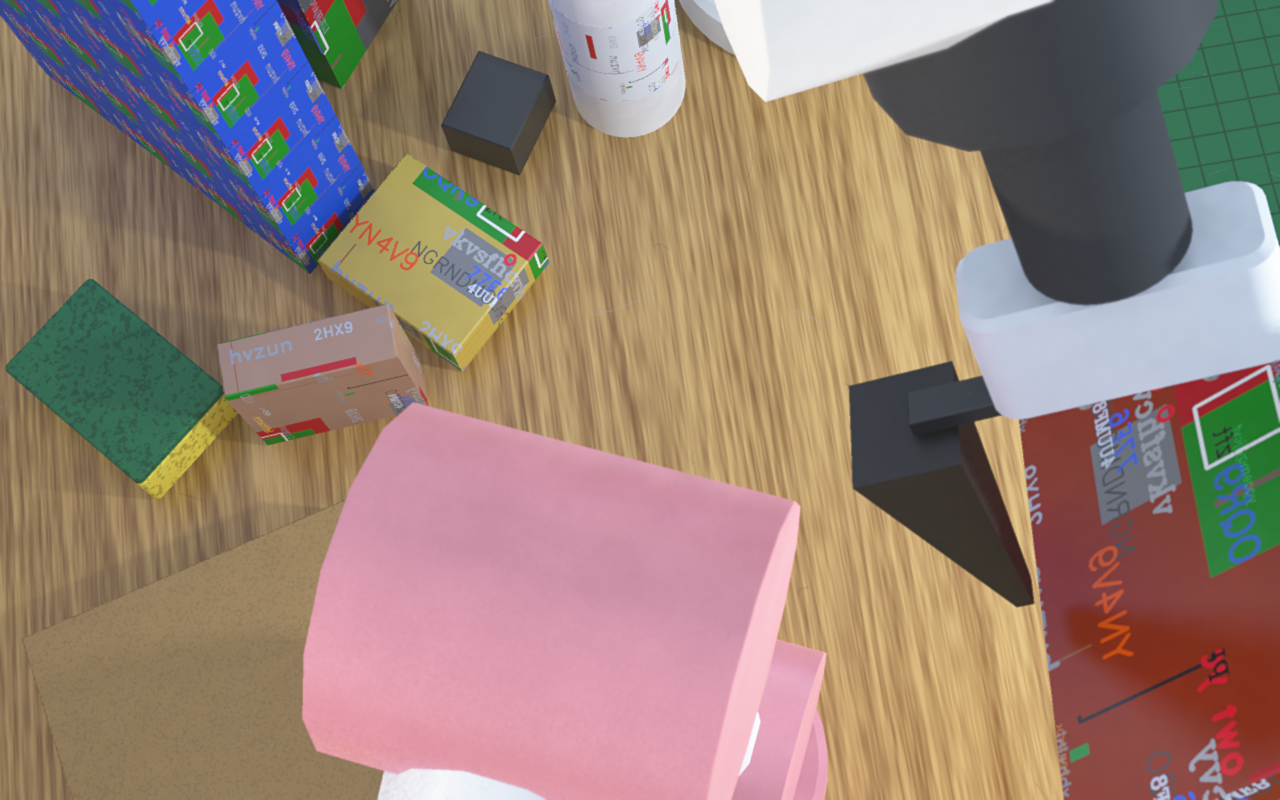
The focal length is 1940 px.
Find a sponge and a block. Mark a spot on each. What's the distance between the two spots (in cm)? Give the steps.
Sponge: pixel (123, 388), depth ≈ 96.2 cm
Block: pixel (499, 112), depth ≈ 99.6 cm
Gap across the image ≈ 23.2 cm
Depth gap = 99.6 − 96.2 = 3.4 cm
Total distance = √(gap across the image² + depth gap²) = √(23.2² + 3.4²) = 23.4 cm
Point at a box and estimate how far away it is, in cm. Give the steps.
Pixel: (322, 374)
Edge pixels: (225, 398), (416, 353)
Size in the image = √((416 − 225)² + (398 − 353)²) = 196 px
Physical size ≈ 9.7 cm
Depth = focal length × physical size / size in the image = 1940 × 9.7 / 196 = 96.0 cm
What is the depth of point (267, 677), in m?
0.91
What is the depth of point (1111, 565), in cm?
61.2
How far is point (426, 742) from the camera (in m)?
0.47
